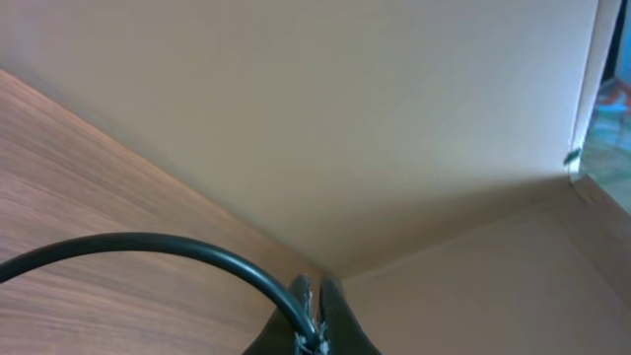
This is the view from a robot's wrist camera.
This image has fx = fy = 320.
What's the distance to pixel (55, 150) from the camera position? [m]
about 0.408 meters
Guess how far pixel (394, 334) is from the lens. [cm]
about 90.4 centimeters
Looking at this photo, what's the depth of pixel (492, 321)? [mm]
about 796 millimeters
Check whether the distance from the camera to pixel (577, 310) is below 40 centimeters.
no
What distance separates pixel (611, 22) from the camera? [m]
about 0.533 meters
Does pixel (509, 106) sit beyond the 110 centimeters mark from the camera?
no
